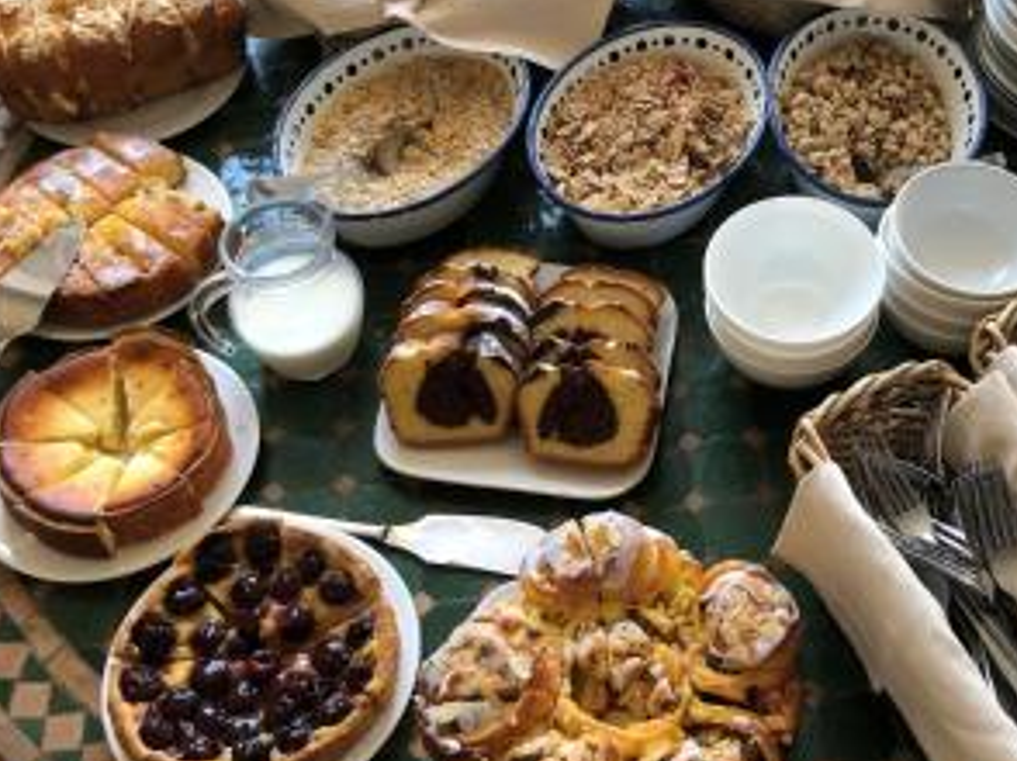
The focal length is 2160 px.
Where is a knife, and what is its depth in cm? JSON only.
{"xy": [444, 537], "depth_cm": 154.3}
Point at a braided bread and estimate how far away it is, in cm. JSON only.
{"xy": [617, 710], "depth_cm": 141.7}
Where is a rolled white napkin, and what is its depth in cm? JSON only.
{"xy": [921, 669], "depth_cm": 135.6}
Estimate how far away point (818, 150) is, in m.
1.719
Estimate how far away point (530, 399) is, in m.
1.559
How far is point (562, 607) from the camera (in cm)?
143.4
